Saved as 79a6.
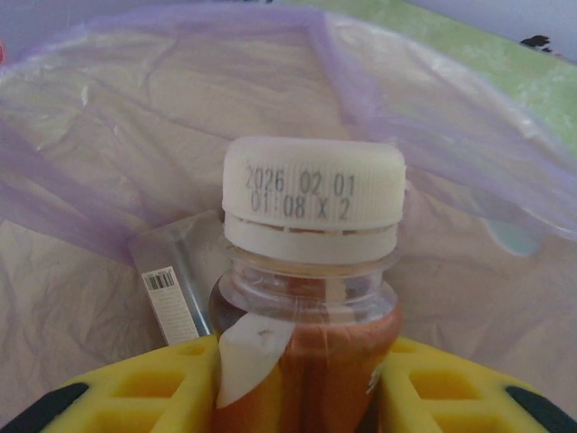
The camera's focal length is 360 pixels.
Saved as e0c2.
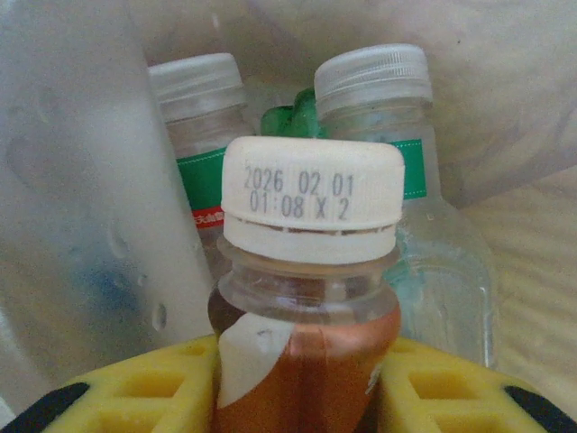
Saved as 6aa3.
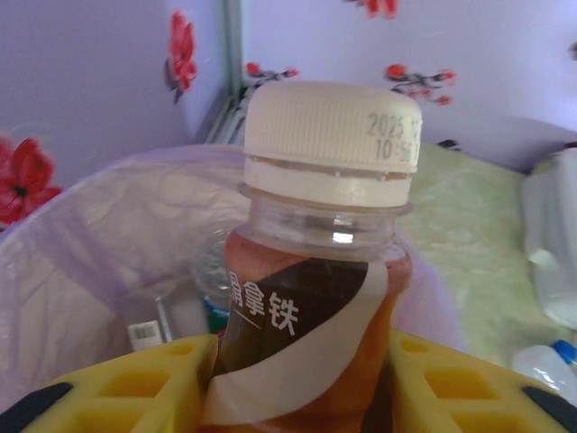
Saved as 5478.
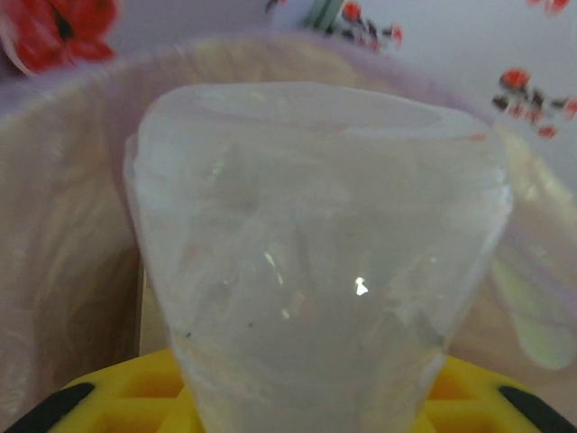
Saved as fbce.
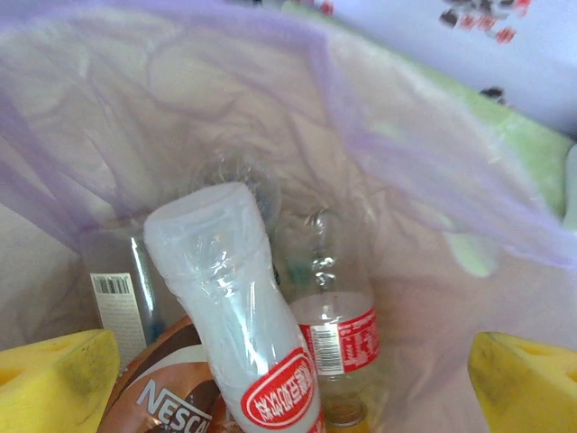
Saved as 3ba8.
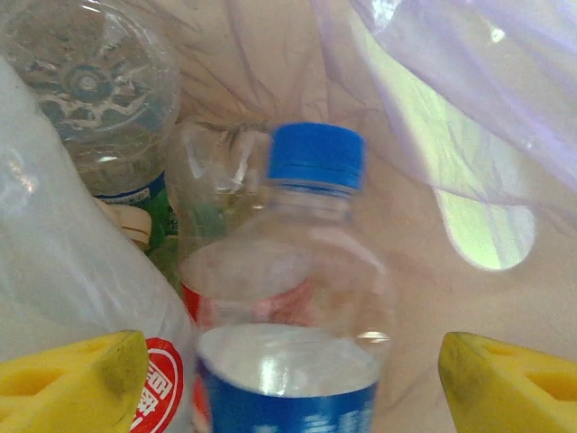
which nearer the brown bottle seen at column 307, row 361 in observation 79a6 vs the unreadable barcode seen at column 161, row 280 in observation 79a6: the brown bottle
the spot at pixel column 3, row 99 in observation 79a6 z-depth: 12 centimetres
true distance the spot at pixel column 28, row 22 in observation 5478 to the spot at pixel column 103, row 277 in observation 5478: 14 centimetres
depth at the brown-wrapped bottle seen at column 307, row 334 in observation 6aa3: 6 centimetres
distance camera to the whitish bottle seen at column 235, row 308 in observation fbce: 16 centimetres
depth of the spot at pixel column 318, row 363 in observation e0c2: 6 centimetres
